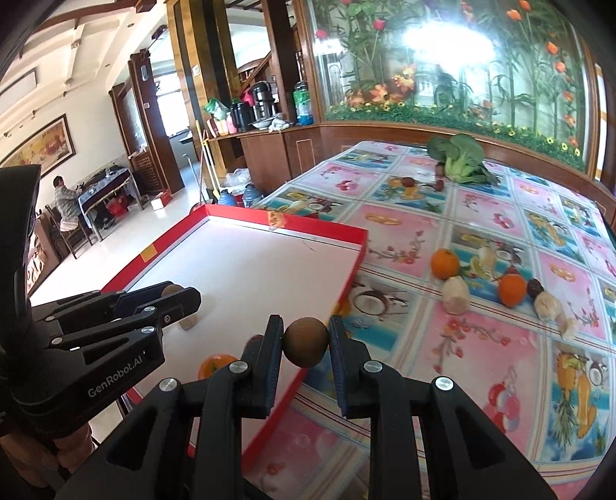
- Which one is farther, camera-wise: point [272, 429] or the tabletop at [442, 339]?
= tabletop at [442, 339]
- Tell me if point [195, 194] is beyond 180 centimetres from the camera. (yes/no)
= Yes
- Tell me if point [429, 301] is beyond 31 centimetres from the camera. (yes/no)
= No
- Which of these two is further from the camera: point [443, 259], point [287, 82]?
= point [287, 82]
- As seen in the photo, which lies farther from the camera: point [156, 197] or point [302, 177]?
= point [156, 197]
